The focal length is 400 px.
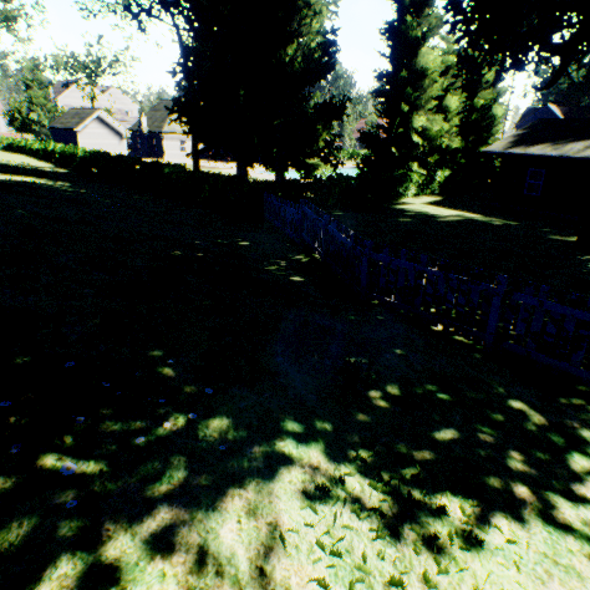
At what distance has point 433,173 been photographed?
95.9 feet

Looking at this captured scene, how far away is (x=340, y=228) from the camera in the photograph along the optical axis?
8.73 metres

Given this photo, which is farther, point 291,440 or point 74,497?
point 291,440

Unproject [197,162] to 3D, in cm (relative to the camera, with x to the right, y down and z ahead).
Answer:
(-721, -998, 2999)

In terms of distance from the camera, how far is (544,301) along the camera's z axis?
17.5ft

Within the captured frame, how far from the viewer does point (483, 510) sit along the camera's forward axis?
10.8ft

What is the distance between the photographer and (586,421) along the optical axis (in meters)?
4.69

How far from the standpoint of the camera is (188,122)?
1161 inches

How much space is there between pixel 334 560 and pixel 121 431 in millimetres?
2051

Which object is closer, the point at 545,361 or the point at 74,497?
the point at 74,497

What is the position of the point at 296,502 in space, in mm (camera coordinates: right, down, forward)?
(28, 1569, 3107)

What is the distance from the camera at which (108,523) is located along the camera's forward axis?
279cm

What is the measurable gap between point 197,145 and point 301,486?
96.9 feet

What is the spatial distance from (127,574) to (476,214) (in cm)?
2455

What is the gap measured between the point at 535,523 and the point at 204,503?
2.67 m

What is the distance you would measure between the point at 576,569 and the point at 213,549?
104 inches

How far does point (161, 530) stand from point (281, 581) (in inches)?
33.7

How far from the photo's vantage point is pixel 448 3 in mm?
19354

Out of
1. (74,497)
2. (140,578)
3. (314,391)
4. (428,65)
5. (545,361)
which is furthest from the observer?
(428,65)

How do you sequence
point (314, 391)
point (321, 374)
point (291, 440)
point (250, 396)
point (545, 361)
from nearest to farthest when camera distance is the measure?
point (291, 440)
point (250, 396)
point (314, 391)
point (321, 374)
point (545, 361)

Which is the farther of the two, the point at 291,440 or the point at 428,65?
the point at 428,65

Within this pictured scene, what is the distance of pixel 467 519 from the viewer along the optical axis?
319 cm

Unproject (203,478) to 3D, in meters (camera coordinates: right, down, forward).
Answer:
(-0.69, 1.42, 3.21)
